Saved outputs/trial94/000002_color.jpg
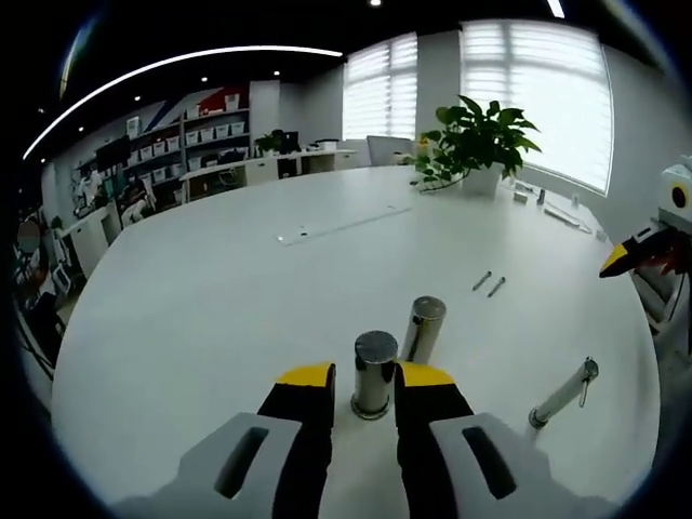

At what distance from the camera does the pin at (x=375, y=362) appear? Close to 9.1 centimeters.
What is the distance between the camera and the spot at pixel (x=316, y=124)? Around 415.0 centimeters.
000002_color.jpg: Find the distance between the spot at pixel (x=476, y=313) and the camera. It's roughly 20.5 centimeters from the lens.
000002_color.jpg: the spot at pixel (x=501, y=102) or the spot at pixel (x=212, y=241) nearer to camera The spot at pixel (x=212, y=241) is closer.
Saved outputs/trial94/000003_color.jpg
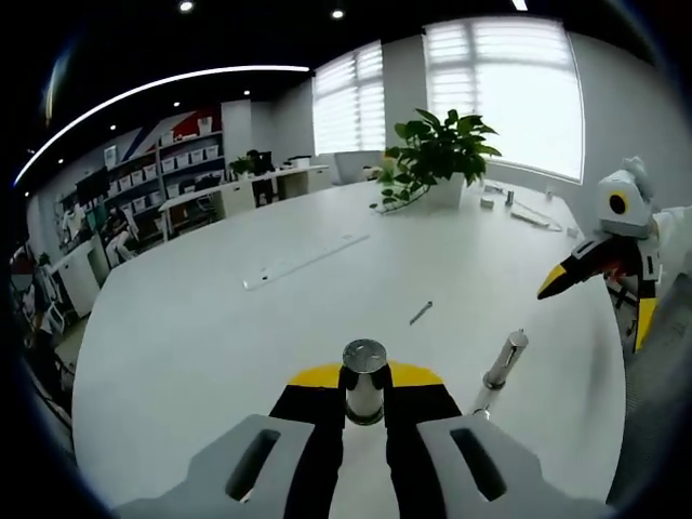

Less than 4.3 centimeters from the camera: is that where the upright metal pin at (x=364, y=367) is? No
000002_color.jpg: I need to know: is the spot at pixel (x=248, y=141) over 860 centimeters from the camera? No
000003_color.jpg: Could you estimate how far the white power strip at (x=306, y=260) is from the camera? Estimated at 43.6 centimeters.
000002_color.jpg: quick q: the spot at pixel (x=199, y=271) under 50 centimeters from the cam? Yes
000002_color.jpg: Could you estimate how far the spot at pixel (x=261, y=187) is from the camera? Around 71.7 centimeters.
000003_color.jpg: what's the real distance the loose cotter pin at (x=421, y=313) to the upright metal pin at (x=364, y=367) I'd say 21.0 centimeters.
